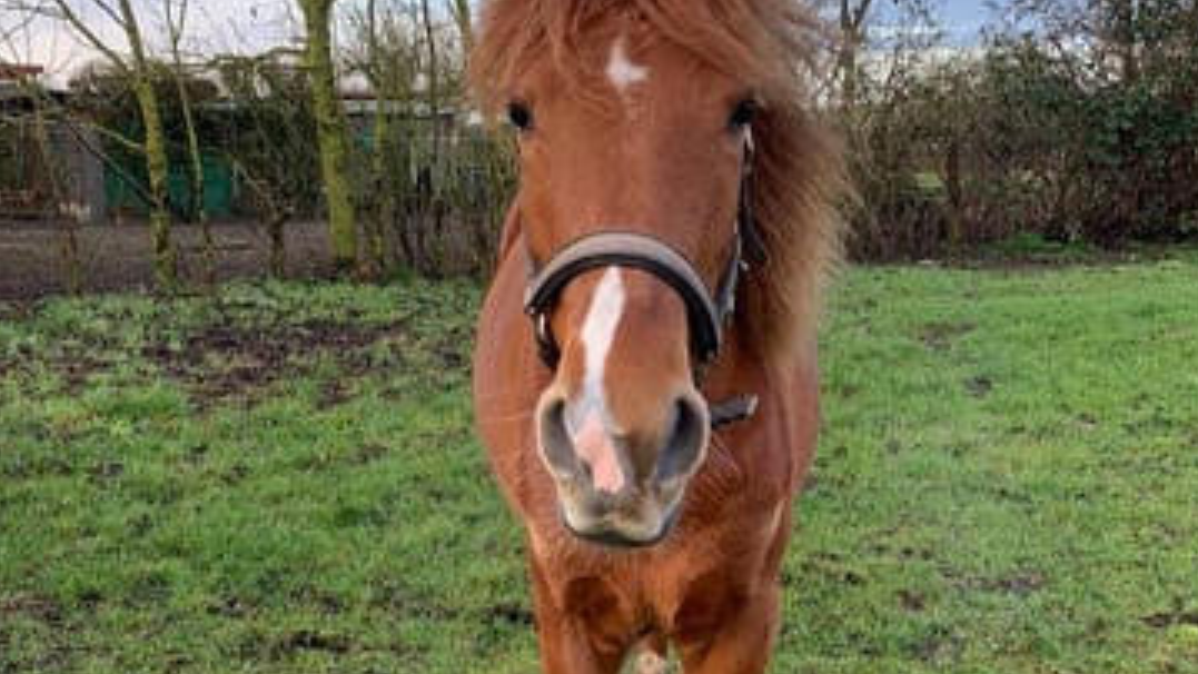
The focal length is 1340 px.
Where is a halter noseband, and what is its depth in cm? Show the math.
Pixel: (669, 271)
Opposite edges: (528, 285), (742, 285)
Size in the image = 742 - 528 = 214 px
Physical size ~ 18.2 cm
Depth = focal length * physical size / size in the image = 1340 * 18.2 / 214 = 114.0 cm
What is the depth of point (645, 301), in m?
1.10
